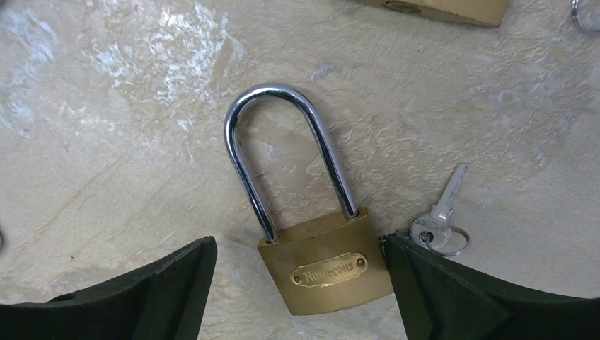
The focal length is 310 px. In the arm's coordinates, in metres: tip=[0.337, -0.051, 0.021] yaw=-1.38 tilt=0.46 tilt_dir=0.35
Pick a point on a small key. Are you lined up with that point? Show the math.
Small key: pixel (430, 226)
Spot straight below the gripper: (300, 249)
Offset right in the picture ≈ 0.064 m
Offset up in the picture ≈ 0.008 m
Picture right, in the arm's axes = (cos(yaw), sin(yaw)) = (cos(-1.38), sin(-1.38)) = (0.190, -0.982)
Picture up, in the arm's axes = (-sin(yaw), cos(yaw)) = (0.982, 0.190)
Move = offset right · picture right + offset up · picture up = 0.064 · (0.190, -0.982) + 0.008 · (0.982, 0.190) = (0.020, -0.061) m
Target = tip + move = (0.337, -0.051) + (0.020, -0.061) = (0.357, -0.112) m
Distance to move = √(0.020² + (-0.061)²) = 0.064 m
Lined up (within 0.02 m)? 0.064 ≥ 0.02, so no
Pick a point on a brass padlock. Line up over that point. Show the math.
Brass padlock: pixel (321, 255)
Spot straight below the gripper: (300, 249)
Offset right in the picture ≈ 0.010 m
Offset up in the picture ≈ -0.002 m
Picture right, in the arm's axes = (cos(yaw), sin(yaw)) = (cos(-1.38), sin(-1.38)) = (0.190, -0.982)
Picture up, in the arm's axes = (-sin(yaw), cos(yaw)) = (0.982, 0.190)
Move = offset right · picture right + offset up · picture up = 0.010 · (0.190, -0.982) + (-0.002) · (0.982, 0.190) = (0.000, -0.010) m
Target = tip + move = (0.337, -0.051) + (0.000, -0.010) = (0.337, -0.061) m
Distance to move = √(0.000² + (-0.010)²) = 0.010 m
Lined up before moving (within 0.02 m)? 0.010 < 0.02, so yes
